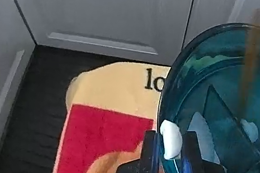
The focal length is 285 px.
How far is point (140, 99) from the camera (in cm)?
29.2
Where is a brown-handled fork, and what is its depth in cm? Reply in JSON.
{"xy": [250, 68], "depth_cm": 18.5}
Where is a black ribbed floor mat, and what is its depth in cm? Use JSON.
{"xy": [43, 86], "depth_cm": 81.5}
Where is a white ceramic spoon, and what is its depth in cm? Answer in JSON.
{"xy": [171, 141], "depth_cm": 11.6}
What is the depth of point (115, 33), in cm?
73.5
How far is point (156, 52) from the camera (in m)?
0.783
